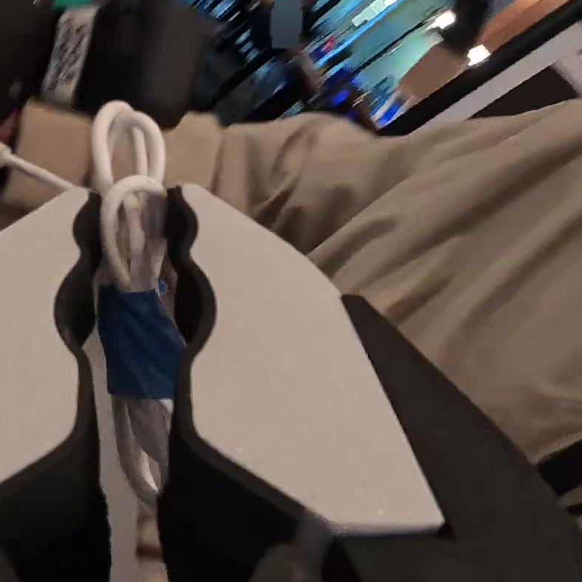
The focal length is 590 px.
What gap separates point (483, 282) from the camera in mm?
391

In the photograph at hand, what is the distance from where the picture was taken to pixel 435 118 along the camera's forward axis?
740mm

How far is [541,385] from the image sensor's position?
361mm

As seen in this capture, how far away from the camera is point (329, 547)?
0.07 meters

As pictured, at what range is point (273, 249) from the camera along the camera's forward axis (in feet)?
0.35

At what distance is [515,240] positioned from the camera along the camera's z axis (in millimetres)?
402
